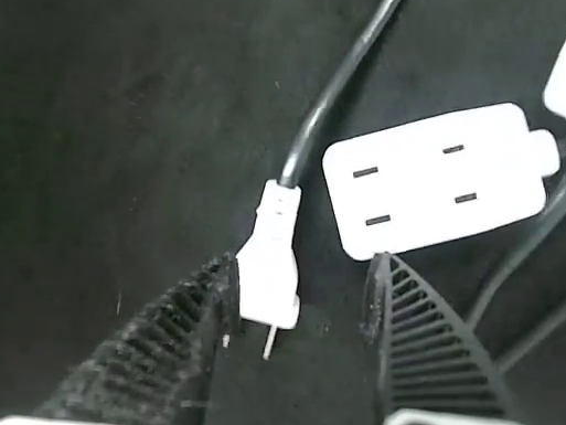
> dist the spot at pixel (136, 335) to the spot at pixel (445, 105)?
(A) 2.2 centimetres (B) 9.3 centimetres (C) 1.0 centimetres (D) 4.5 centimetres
B
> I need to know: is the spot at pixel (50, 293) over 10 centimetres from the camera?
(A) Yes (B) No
A
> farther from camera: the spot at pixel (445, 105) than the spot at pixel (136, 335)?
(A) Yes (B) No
A
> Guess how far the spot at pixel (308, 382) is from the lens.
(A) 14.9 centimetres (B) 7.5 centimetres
A
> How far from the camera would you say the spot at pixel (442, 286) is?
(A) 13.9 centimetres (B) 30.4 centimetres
A
